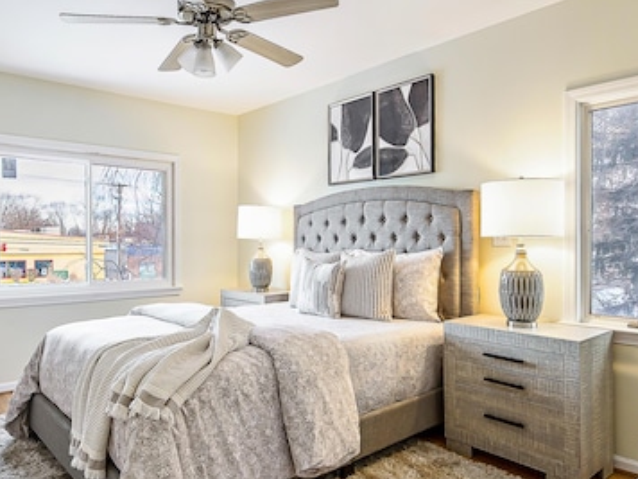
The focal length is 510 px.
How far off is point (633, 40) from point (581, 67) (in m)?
0.25

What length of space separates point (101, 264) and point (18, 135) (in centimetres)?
121

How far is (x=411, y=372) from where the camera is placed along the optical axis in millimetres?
2720

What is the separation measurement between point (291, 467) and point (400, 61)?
9.37 ft

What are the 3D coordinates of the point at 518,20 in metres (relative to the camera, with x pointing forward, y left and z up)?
(3.11, -1.15, 1.26)

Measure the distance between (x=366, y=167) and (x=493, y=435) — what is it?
6.87 ft

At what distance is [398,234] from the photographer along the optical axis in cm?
357

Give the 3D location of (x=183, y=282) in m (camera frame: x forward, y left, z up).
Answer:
(4.80, 1.32, -0.42)

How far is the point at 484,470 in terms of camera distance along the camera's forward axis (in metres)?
2.50

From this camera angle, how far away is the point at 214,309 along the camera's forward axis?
228 cm

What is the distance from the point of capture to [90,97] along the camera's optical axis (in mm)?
4239

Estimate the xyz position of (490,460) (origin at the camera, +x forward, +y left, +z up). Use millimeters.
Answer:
(2653, -890, -1161)

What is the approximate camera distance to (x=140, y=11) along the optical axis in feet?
9.57

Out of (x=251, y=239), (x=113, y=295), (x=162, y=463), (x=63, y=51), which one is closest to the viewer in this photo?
(x=162, y=463)

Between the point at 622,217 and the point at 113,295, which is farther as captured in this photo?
the point at 113,295

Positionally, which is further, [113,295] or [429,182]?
[113,295]

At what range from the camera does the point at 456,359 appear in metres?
2.74

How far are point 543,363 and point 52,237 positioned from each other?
3703 millimetres

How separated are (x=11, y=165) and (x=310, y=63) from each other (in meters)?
2.46

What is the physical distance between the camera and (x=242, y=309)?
138 inches

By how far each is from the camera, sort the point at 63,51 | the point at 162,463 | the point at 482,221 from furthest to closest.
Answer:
the point at 63,51 → the point at 482,221 → the point at 162,463

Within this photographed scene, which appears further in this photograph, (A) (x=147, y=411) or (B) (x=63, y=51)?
(B) (x=63, y=51)

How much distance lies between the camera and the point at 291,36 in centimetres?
331
